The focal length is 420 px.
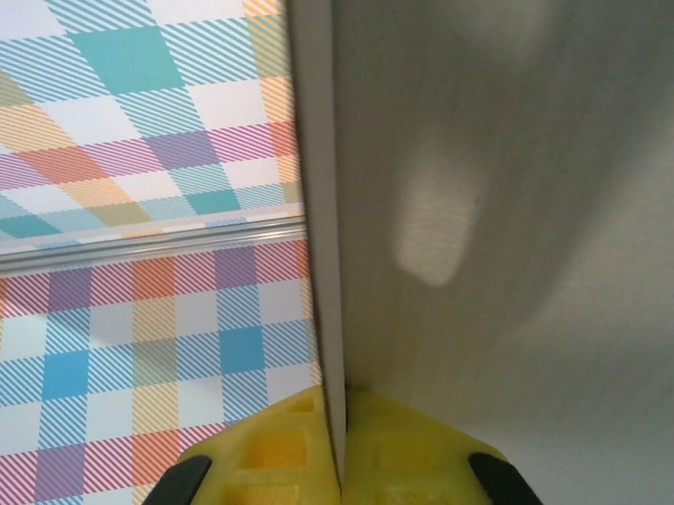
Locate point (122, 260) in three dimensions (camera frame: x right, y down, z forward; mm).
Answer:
(-451, 14, 886)

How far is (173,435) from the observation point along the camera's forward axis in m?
0.778

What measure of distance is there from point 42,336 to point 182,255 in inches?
12.59

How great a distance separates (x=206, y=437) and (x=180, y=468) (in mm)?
812

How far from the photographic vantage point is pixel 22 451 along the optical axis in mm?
769

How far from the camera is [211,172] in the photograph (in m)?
0.679

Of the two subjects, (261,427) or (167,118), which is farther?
(167,118)

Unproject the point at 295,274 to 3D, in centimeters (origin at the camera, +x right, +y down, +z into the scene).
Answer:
(-7.8, 4.3, 88.2)

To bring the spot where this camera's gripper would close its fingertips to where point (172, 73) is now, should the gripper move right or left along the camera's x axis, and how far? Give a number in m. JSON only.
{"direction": "left", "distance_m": 0.184}

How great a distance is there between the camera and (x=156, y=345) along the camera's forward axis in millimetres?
832

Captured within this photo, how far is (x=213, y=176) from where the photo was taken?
691 mm

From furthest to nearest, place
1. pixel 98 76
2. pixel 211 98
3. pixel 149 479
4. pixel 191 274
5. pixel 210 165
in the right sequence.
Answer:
pixel 191 274 > pixel 149 479 > pixel 210 165 > pixel 211 98 > pixel 98 76

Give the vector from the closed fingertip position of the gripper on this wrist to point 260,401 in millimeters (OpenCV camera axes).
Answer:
(-140, 250, 706)

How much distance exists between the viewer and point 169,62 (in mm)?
456

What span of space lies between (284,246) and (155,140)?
0.381 meters

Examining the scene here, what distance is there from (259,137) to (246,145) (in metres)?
0.027

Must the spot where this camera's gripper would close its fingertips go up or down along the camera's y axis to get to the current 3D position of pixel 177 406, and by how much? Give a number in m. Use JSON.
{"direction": "down", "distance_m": 0.260}

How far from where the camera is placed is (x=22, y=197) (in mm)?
667

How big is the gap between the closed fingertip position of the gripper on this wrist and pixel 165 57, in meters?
0.471

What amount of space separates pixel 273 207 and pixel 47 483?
2.161ft

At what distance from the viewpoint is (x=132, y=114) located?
20.62 inches

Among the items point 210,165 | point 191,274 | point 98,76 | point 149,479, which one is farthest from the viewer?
point 191,274

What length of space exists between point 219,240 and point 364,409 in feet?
2.773

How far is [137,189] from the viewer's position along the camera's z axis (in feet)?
2.286

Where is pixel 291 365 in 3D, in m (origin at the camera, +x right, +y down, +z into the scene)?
(-0.081, 0.222, 0.821)

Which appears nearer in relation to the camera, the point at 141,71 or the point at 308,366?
the point at 141,71

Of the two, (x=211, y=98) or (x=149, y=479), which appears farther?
(x=149, y=479)
